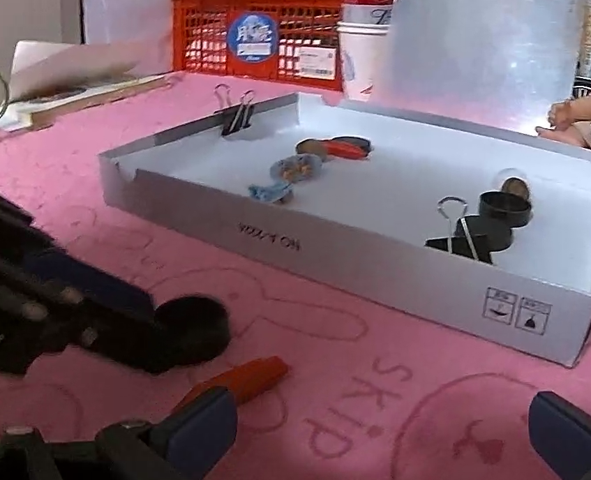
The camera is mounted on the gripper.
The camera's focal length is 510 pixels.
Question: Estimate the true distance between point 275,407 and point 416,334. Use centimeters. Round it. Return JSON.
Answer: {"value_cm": 7}

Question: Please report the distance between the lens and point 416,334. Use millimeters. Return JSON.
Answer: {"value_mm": 213}

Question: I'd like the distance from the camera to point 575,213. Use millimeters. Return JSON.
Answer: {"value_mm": 320}

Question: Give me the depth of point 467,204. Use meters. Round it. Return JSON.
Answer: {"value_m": 0.33}

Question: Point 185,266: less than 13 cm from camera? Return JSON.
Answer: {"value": false}

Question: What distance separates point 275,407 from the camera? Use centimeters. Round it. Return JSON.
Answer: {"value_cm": 18}

